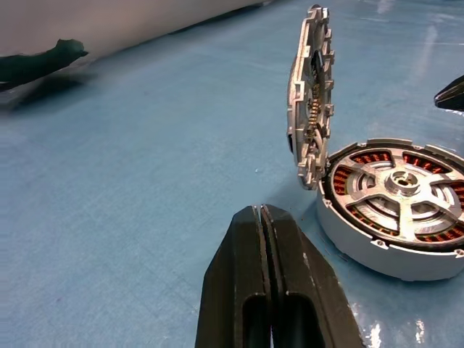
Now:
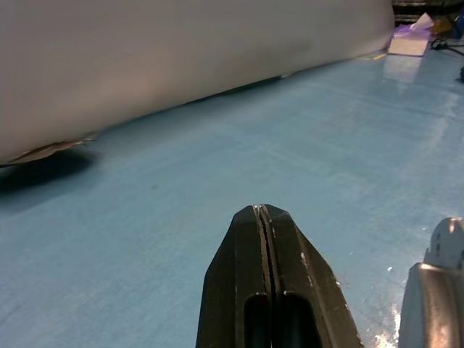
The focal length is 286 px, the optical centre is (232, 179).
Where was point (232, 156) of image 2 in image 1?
[214, 69]
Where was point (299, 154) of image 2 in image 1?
[275, 62]
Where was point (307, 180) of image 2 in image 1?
[280, 81]
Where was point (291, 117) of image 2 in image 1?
[269, 36]
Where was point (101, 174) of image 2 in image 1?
[99, 93]
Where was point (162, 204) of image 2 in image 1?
[155, 107]
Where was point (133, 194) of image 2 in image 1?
[129, 104]
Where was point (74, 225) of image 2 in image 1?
[81, 129]
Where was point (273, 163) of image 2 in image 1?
[251, 71]
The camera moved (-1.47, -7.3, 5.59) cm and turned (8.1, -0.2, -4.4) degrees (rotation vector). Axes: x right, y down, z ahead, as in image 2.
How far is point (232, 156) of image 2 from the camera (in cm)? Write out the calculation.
In image 1: (214, 69)
Lens distortion: small
Without the rotation = (214, 69) rotated by (-8.1, 0.2, 4.4) degrees = (222, 112)
Disparity in y = 112 - 156 = -44 px
Pixels from centre = 112 - 179 = -67 px
Depth = (focal length × move down - pixels from centre × move ahead) / disparity = (286 × (-7.3) - (-67) × 5.59) / (-44) = (-2087.8 - (-374.53)) / (-44) = -1713.27 / (-44) = 38.9 cm
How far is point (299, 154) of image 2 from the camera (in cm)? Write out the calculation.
In image 1: (275, 62)
Lens distortion: small
Without the rotation = (275, 62) rotated by (-8.1, 0.2, 4.4) degrees = (281, 110)
Disparity in y = 110 - 154 = -44 px
Pixels from centre = 110 - 179 = -69 px
Depth = (focal length × move down - pixels from centre × move ahead) / disparity = (286 × (-7.3) - (-69) × 5.59) / (-44) = (-2087.8 - (-385.71)) / (-44) = -1702.09 / (-44) = 38.7 cm
